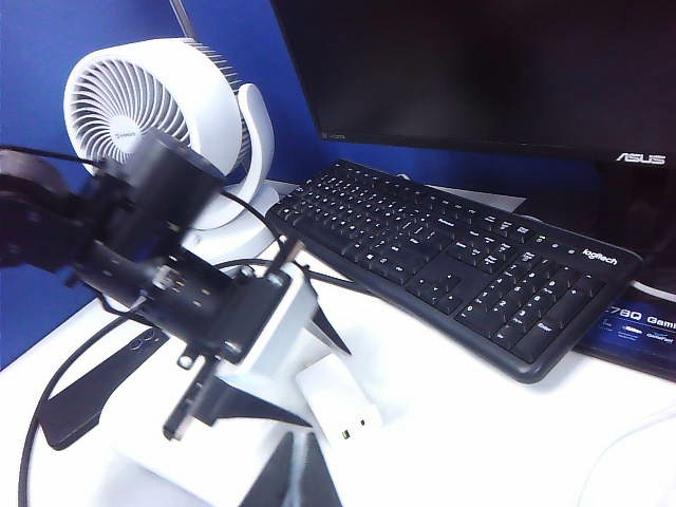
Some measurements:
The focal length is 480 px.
<question>How far ahead of your fingertips is the keyboard at column 514, row 285, counting only the way the gripper faces? Answer in centimetres.</question>
<answer>28.8 cm.</answer>
<question>In the photo, does the keyboard at column 514, row 285 appear to the left of the hand?</question>
<answer>No.</answer>
